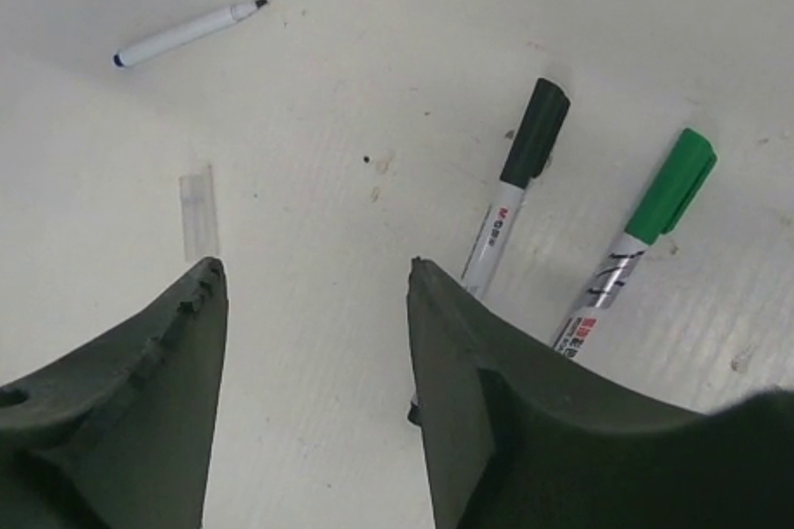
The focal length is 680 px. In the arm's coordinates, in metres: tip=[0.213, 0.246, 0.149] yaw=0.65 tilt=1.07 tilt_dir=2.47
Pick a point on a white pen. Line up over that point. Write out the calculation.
White pen: at (227, 16)
Going straight down, the gripper lands at: (455, 280)
Error right in the picture ~ -0.105 m
Error up in the picture ~ 0.123 m
Picture right, in the arm's axes = (cos(yaw), sin(yaw)) = (cos(0.65), sin(0.65)) = (0.796, 0.605)
Picture up, in the arm's axes = (-sin(yaw), cos(yaw)) = (-0.605, 0.796)
Move = error right * picture right + error up * picture up = -0.105 * (0.796, 0.605) + 0.123 * (-0.605, 0.796) = (-0.158, 0.034) m
Target = tip + move = (0.213, 0.246) + (-0.158, 0.034) = (0.055, 0.280) m
Length of the move = sqrt((-0.158)**2 + 0.034**2) = 0.162 m
Lined up before moving (within 0.02 m)? 0.162 >= 0.02, so no
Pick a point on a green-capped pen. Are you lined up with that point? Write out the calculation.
Green-capped pen: at (690, 162)
Going straight down, the gripper lands at: (455, 280)
Error right in the picture ~ 0.084 m
Error up in the picture ~ 0.040 m
Picture right, in the arm's axes = (cos(yaw), sin(yaw)) = (cos(0.65), sin(0.65)) = (0.796, 0.605)
Picture up, in the arm's axes = (-sin(yaw), cos(yaw)) = (-0.605, 0.796)
Move = error right * picture right + error up * picture up = 0.084 * (0.796, 0.605) + 0.040 * (-0.605, 0.796) = (0.043, 0.083) m
Target = tip + move = (0.213, 0.246) + (0.043, 0.083) = (0.256, 0.329) m
Length of the move = sqrt(0.043**2 + 0.083**2) = 0.093 m
Lined up (within 0.02 m)? 0.093 >= 0.02, so no
